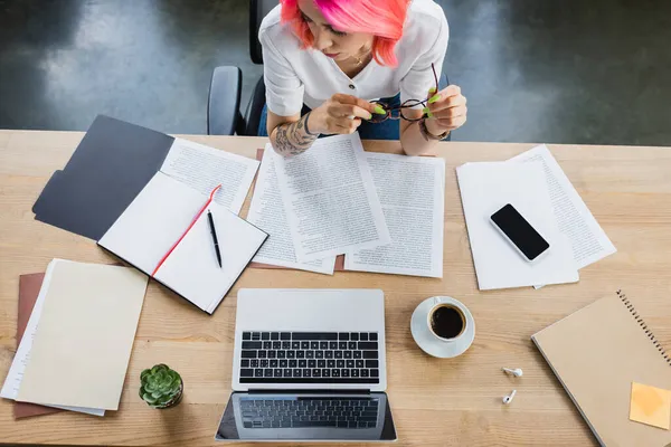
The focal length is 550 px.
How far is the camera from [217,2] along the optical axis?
94.9 inches

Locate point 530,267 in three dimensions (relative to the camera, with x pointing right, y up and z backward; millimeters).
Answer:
(396, -90, -1123)

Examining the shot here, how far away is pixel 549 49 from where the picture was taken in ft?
7.68

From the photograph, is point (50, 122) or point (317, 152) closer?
point (317, 152)

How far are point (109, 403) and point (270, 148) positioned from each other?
2.00 ft

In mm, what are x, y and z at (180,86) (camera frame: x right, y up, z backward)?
(-639, 565, -2285)

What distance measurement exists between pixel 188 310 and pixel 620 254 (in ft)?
2.90

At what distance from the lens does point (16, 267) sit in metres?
1.11

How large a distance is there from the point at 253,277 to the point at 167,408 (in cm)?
29

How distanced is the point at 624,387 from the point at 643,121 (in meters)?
1.58

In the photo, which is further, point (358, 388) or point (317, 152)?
point (317, 152)

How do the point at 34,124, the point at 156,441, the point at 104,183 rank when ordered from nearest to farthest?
the point at 156,441
the point at 104,183
the point at 34,124

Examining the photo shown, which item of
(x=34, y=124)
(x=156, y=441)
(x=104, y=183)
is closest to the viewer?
(x=156, y=441)

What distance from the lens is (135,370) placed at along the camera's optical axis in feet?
3.40

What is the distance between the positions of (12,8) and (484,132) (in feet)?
6.79

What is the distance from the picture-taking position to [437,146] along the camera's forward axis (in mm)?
1258

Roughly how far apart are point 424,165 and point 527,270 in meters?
0.31

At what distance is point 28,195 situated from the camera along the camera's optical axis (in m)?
1.18

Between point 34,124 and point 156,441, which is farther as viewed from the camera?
point 34,124

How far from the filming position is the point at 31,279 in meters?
1.10

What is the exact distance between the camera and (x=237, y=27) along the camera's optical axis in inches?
93.2

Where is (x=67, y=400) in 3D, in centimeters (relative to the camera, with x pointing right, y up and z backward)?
(-48, -32, -100)

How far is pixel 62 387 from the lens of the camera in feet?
3.30
